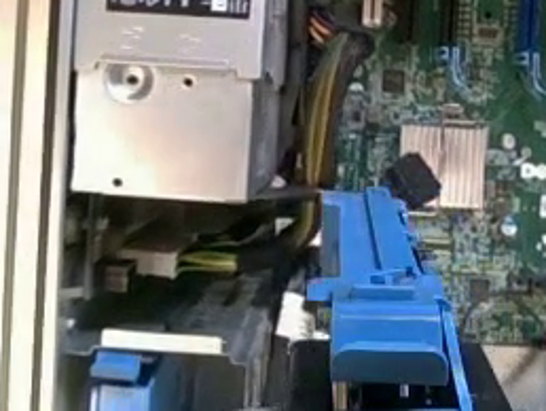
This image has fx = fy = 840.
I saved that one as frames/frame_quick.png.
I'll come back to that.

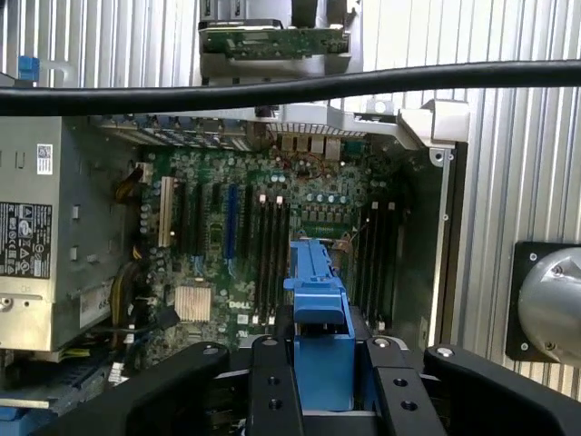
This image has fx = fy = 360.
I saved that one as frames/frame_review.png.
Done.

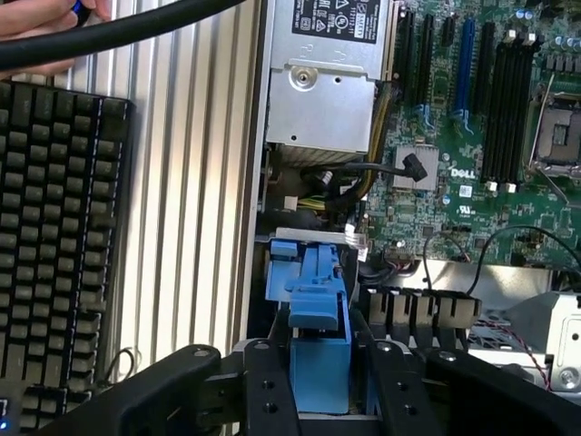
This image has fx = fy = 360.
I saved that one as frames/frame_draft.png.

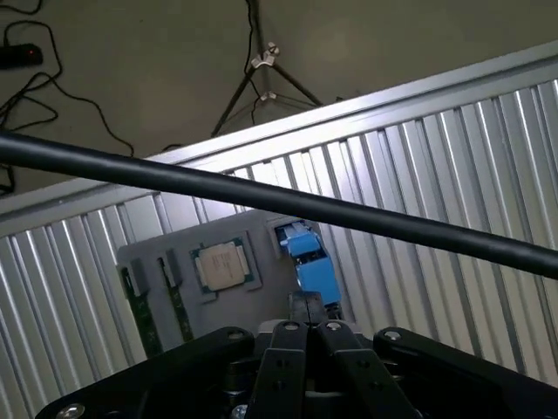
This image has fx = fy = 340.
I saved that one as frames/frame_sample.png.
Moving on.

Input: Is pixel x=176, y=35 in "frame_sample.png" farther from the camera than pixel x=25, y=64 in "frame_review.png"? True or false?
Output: true
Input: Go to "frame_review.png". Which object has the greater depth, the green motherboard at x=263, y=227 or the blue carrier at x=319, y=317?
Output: the green motherboard
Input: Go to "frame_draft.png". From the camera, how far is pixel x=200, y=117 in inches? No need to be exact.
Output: 15 in
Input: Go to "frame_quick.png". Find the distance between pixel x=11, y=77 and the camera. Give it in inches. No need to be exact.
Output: 19 in
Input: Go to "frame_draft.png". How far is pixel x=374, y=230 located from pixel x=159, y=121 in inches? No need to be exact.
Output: 10 in
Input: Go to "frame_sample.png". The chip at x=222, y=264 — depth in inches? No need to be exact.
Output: 13 in
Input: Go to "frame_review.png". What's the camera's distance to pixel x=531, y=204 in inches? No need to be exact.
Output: 18 in
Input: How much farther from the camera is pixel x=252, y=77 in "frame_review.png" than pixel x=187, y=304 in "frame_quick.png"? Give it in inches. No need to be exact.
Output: 4 in
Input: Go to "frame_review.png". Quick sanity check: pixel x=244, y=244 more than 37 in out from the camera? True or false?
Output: false
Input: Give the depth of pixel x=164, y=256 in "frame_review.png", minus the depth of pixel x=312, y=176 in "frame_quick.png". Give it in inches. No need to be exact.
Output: 4 in
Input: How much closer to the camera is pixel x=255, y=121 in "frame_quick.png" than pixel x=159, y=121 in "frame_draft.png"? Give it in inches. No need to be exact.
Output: 3 in
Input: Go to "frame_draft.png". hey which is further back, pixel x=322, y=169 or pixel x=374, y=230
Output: pixel x=374, y=230
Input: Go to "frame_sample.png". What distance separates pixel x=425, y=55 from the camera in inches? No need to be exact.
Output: 47 in
